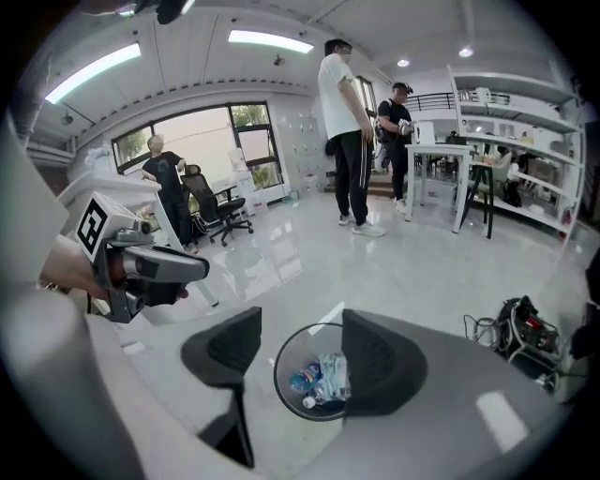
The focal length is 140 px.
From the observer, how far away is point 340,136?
3.426ft

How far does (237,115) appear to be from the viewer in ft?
8.141

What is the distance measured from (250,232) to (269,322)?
141.5 centimetres

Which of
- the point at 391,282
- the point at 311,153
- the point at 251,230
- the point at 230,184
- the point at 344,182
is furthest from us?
the point at 311,153

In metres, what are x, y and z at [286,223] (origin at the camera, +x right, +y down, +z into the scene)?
(-0.208, -0.215, 1.937)

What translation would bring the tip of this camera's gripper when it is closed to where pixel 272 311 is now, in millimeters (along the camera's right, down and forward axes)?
(-150, 339, 599)

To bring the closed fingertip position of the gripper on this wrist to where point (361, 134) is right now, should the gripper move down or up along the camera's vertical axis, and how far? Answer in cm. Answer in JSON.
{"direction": "up", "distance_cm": 84.9}

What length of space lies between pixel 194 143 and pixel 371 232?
365.2 centimetres

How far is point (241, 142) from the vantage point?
9.177ft

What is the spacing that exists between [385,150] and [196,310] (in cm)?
252.2

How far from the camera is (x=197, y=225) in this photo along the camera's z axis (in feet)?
7.318

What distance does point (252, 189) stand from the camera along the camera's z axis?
251.6 centimetres

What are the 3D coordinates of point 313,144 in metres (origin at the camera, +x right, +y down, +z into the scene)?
(0.294, -2.288, 3.050)

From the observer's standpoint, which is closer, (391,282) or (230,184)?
(391,282)

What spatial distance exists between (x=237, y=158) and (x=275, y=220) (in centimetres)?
147.8

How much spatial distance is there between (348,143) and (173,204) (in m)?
2.103

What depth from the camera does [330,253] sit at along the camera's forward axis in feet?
3.578

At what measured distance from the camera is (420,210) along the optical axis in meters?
1.501

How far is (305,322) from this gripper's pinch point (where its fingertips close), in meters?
0.614

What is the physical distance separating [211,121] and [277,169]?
1.996m

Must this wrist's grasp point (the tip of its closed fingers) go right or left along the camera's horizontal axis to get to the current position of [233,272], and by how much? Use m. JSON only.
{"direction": "left", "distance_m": 0.561}

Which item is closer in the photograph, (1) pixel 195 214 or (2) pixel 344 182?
(2) pixel 344 182

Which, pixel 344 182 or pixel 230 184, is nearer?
pixel 344 182

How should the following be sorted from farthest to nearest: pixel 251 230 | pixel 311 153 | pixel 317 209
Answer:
1. pixel 311 153
2. pixel 317 209
3. pixel 251 230

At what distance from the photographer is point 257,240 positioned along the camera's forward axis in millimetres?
1603

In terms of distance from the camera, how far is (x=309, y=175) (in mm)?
3172

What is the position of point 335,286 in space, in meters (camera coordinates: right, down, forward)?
(0.195, 0.274, 0.783)
